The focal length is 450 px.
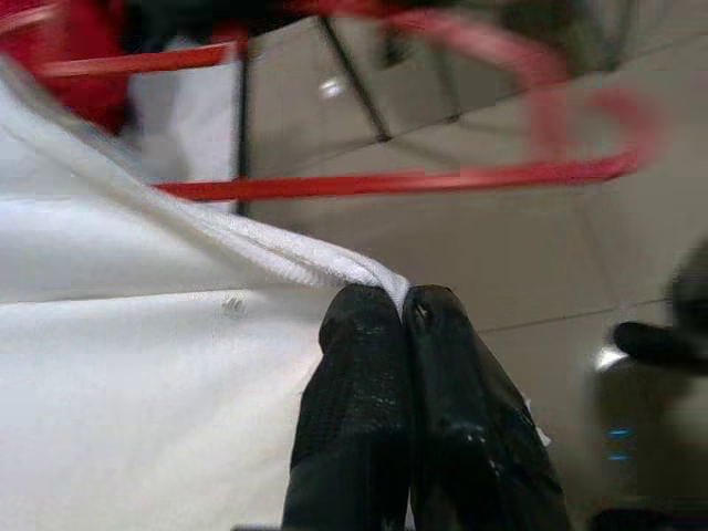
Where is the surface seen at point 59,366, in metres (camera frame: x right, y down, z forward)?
(-0.077, 0.026, 0.115)

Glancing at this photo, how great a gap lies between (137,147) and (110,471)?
30.6cm

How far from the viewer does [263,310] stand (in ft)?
0.347

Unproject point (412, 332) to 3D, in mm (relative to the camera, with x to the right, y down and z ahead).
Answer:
(10, 11, 76)

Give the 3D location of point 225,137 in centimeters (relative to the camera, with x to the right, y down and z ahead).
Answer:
(-9.4, -9.2, 32.2)

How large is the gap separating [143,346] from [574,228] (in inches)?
35.69

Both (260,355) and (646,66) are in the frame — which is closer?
(260,355)

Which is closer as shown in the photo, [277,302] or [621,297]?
[277,302]

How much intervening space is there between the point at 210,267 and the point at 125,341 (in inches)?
1.20

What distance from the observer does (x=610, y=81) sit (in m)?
0.959

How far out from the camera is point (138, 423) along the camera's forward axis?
0.109m

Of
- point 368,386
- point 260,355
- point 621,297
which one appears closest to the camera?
point 368,386

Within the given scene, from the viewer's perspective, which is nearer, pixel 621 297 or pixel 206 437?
pixel 206 437

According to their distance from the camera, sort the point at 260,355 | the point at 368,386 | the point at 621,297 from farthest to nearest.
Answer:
the point at 621,297
the point at 260,355
the point at 368,386

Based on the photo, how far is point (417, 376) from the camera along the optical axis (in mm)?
67

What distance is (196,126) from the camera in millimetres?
339

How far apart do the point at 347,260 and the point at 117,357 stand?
66mm

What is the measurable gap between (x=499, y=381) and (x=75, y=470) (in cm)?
10.9

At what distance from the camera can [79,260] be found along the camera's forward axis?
0.361 ft

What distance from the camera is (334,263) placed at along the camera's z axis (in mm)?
91

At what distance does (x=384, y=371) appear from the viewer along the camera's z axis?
64 mm

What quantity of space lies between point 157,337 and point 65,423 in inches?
1.32

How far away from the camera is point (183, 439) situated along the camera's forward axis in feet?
0.348
